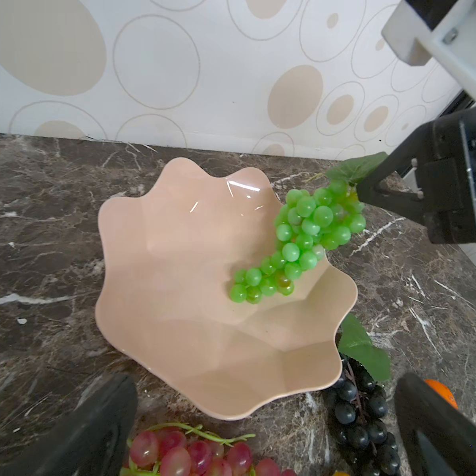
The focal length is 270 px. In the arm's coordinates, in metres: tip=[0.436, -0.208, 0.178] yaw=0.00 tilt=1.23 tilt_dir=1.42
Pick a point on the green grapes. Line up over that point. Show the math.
Green grapes: at (298, 243)
Going straight down, the gripper lands at: (188, 444)
Error right in the picture ≈ 0.072 m
Error up in the picture ≈ 0.150 m
Picture right, in the arm's axes = (cos(yaw), sin(yaw)) = (cos(0.00), sin(0.00)) = (1.000, 0.000)
Picture up, in the arm's axes = (-sin(yaw), cos(yaw)) = (0.000, 1.000)
Move = error right × picture right + error up × picture up = 0.072 × (1.000, 0.000) + 0.150 × (0.000, 1.000) = (0.072, 0.150) m
Goal = tip + move = (0.436, -0.208) + (0.072, 0.150) = (0.508, -0.058) m
Distance to move = √(0.072² + 0.150²) = 0.166 m
Lined up before moving (within 0.02 m)? 0.166 ≥ 0.02, so no
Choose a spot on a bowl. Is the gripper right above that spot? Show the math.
Bowl: at (175, 296)
Going straight down, the gripper lands at: (188, 444)
Error right in the picture ≈ -0.029 m
Error up in the picture ≈ 0.112 m
Picture right, in the arm's axes = (cos(yaw), sin(yaw)) = (cos(0.00), sin(0.00)) = (1.000, 0.000)
Picture up, in the arm's axes = (-sin(yaw), cos(yaw)) = (0.000, 1.000)
Move = error right × picture right + error up × picture up = -0.029 × (1.000, 0.000) + 0.112 × (0.000, 1.000) = (-0.029, 0.112) m
Goal = tip + move = (0.436, -0.208) + (-0.029, 0.112) = (0.407, -0.096) m
Distance to move = √((-0.029)² + 0.112²) = 0.116 m
Lined up (within 0.02 m)? 0.116 ≥ 0.02, so no
